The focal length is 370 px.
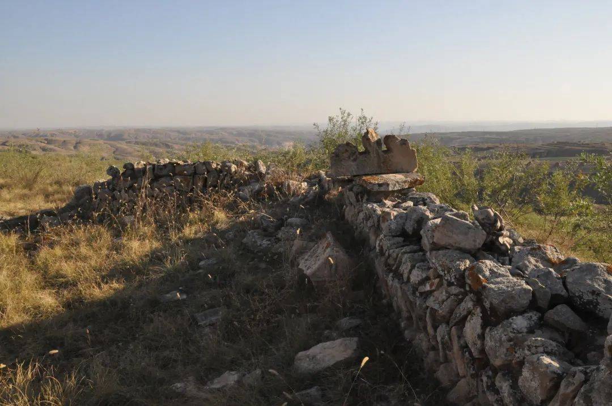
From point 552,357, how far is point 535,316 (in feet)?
1.01

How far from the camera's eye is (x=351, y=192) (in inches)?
244

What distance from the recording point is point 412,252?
3672mm

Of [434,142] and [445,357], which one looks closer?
[445,357]

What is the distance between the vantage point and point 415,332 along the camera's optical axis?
10.9 feet

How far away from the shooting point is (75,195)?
933cm

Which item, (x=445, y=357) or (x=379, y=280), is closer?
(x=445, y=357)

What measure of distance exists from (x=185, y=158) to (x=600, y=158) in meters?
12.2

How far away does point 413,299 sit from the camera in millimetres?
3275

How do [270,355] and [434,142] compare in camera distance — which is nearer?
[270,355]

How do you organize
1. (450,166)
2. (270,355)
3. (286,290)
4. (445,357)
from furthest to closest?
(450,166), (286,290), (270,355), (445,357)

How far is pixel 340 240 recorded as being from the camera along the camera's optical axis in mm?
5281

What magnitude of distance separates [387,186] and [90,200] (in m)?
7.56

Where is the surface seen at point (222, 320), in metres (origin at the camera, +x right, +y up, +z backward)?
(-1.00, -1.41, -4.45)

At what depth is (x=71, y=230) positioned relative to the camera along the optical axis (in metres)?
7.80

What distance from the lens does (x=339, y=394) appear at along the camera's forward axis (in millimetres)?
2955

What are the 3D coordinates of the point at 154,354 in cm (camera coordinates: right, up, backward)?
(-165, -165, -402)

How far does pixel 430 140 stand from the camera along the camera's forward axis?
10.2 metres

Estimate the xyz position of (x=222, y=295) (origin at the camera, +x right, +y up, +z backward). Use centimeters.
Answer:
(-114, -126, -502)

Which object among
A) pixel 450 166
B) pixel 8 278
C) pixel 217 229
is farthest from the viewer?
pixel 450 166

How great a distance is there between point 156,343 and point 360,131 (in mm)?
8214

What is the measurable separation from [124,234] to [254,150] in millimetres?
8382

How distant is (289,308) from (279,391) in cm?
128
